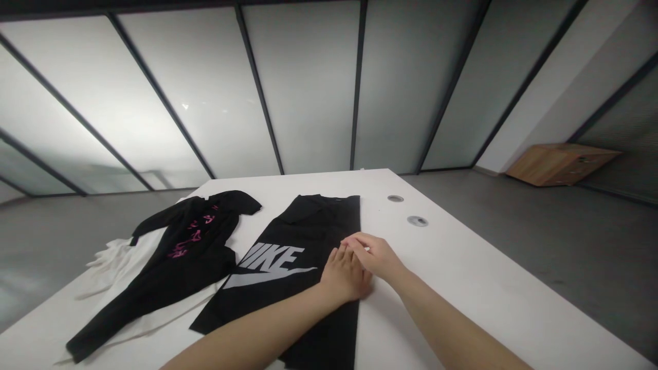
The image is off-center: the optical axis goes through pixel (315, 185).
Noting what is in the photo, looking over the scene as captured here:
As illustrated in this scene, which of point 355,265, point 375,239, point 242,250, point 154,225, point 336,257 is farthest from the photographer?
point 154,225

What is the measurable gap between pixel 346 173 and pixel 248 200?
24.44 inches

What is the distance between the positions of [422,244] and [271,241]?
1.565ft

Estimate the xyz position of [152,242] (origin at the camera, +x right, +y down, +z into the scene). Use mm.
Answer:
(-535, 247, 525)

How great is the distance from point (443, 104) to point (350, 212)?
2.285 metres

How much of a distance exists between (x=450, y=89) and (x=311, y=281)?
263.8 centimetres

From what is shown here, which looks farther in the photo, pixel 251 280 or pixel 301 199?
pixel 301 199

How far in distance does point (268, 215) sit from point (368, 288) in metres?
0.465

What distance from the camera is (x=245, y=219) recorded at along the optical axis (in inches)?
25.98

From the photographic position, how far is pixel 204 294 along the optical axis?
1.283 ft

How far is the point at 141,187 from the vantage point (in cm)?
268.5

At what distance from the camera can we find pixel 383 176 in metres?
0.958

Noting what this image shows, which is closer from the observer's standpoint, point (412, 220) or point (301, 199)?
point (412, 220)

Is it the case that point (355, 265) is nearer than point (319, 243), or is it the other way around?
point (355, 265)

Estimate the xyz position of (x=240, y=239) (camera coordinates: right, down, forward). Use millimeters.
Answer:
(-262, 247, 562)

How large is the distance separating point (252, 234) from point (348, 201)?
0.423 metres

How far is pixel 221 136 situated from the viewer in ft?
6.291

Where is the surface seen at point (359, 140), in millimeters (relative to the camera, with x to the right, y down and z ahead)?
(586, -786, 2080)

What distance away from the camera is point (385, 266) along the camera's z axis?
31.1 cm

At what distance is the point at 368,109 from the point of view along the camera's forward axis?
1837mm

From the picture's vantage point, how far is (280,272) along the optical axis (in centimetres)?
44.0

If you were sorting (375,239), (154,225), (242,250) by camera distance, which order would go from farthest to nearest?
1. (154,225)
2. (242,250)
3. (375,239)

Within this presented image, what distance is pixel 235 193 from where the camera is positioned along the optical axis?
85.3 cm
